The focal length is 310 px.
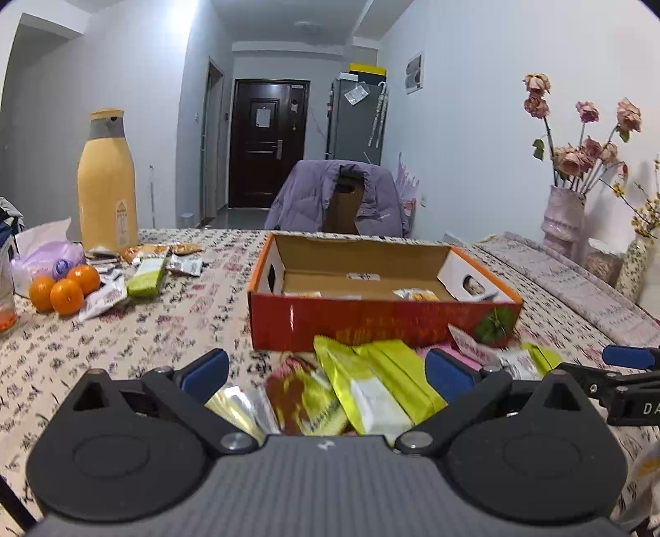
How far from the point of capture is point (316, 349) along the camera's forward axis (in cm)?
30.1

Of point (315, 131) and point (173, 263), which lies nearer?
point (173, 263)

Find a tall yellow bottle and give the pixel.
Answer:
[107,182]

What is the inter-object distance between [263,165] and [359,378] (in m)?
4.80

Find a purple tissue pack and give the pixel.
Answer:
[50, 258]

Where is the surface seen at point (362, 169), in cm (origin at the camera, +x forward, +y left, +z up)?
(127.6, -15.0, 45.9)

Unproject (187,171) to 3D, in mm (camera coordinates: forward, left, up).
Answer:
(2812, 1433, 1064)

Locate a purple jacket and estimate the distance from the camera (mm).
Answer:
(302, 195), 1293 mm

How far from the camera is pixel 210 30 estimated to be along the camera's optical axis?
2.46 m

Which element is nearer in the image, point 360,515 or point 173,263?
point 360,515

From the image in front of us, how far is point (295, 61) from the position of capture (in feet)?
12.88

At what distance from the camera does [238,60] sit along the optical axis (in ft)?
12.47

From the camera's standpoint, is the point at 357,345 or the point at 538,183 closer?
the point at 357,345

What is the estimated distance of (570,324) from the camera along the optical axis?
0.42 meters

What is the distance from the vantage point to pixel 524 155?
1.02m

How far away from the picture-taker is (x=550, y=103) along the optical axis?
80.3 cm

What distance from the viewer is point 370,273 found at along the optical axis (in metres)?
0.54

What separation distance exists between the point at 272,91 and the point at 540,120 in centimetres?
429.5

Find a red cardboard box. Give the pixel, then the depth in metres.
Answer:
[380,320], 0.317 metres

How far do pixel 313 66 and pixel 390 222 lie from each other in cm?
403.2

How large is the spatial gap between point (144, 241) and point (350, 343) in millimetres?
589
